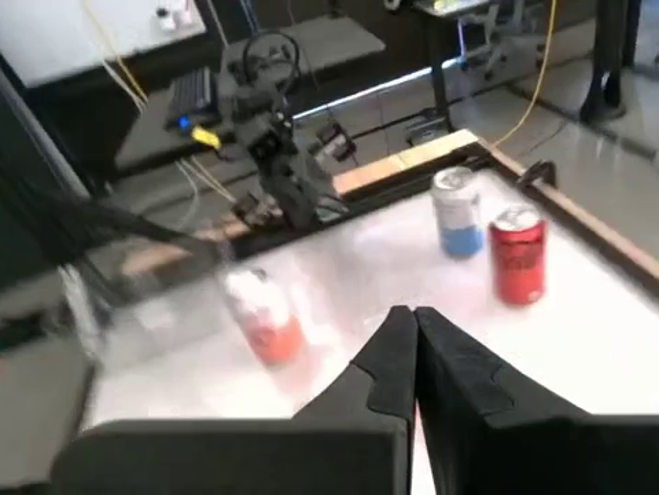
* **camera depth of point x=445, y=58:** 341.9 centimetres
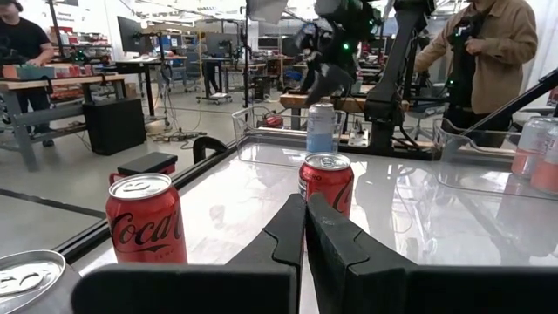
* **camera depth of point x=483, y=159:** 65.8 centimetres
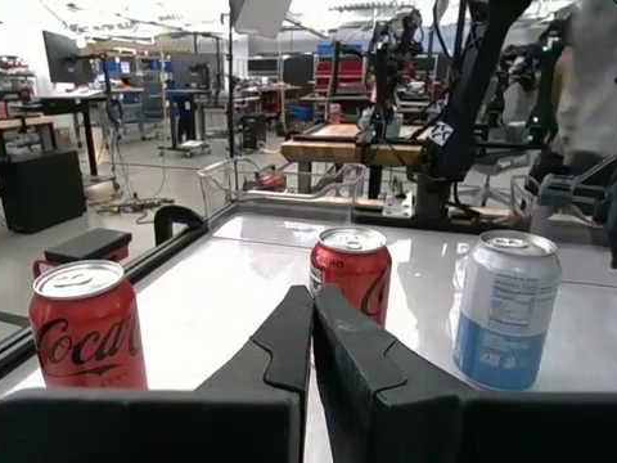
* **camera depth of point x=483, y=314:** 33.5 centimetres
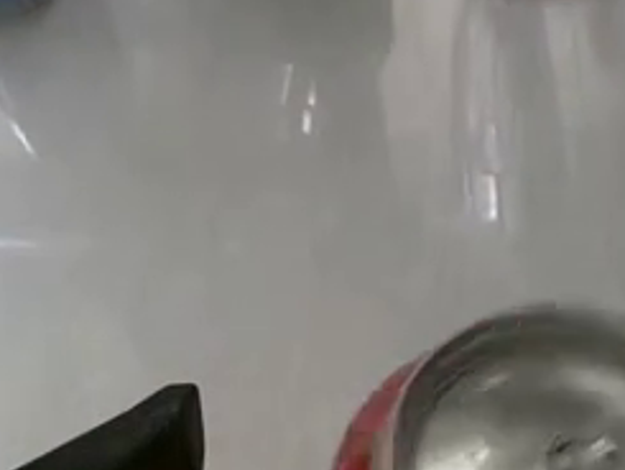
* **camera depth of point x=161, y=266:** 32.2 centimetres
